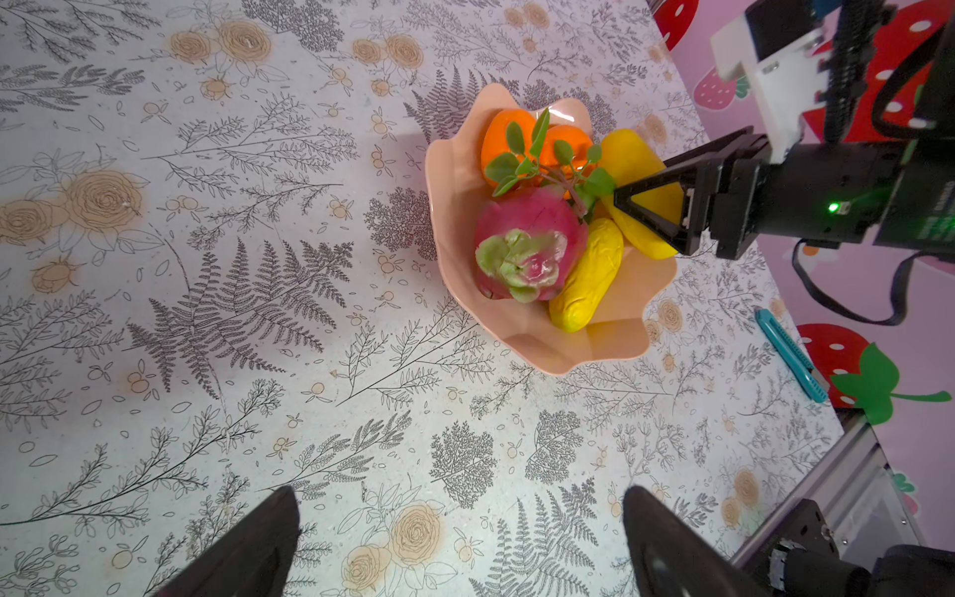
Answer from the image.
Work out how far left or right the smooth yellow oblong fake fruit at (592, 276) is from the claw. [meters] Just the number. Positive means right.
+0.110
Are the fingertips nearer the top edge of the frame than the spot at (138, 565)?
yes
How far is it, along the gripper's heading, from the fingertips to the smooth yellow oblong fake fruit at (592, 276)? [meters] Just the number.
0.201
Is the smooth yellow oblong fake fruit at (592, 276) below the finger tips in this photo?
no
